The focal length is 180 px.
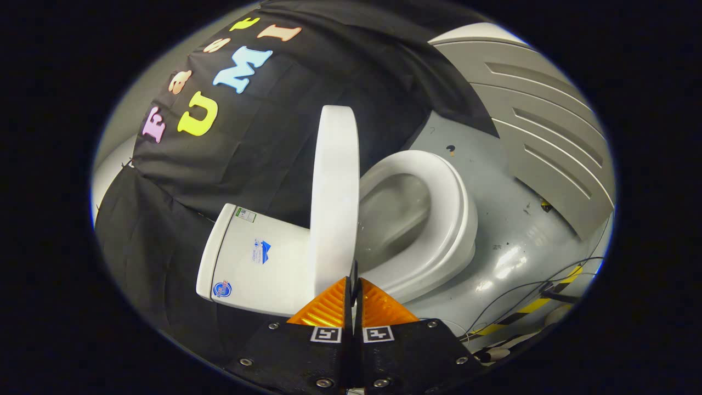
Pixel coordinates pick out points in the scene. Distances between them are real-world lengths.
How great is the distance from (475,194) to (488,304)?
47.2 centimetres

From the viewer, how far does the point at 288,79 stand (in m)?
0.742

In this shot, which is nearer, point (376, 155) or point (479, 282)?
point (479, 282)

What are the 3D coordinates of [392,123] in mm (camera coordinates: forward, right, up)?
(1047, 234, 606)

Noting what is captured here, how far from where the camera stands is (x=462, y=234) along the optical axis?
23.2cm

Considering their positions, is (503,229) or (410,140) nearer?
(503,229)

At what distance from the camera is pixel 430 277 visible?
0.837 ft

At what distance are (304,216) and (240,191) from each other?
50.8 centimetres

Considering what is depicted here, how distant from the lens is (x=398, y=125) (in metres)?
1.066

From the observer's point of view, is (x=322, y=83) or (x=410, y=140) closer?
(x=322, y=83)

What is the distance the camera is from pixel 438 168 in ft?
0.966

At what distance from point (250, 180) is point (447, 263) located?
1.168m

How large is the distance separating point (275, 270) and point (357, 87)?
1.129m

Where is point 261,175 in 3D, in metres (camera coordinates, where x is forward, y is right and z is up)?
(1.026, -0.609, 0.217)

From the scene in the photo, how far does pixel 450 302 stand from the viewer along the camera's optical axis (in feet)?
1.491

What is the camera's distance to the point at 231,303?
0.973 ft

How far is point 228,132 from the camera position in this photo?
2.691ft

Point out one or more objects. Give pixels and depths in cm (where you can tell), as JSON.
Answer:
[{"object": "open bowl", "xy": [395, 214]}, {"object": "grey grooved panel", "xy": [548, 126]}, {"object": "glossy grey floor", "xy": [504, 241], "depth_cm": 42.4}, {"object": "tank", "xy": [252, 263], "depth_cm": 41.4}, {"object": "toilet lid", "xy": [334, 197]}, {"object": "seat", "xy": [444, 208], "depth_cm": 26.1}]
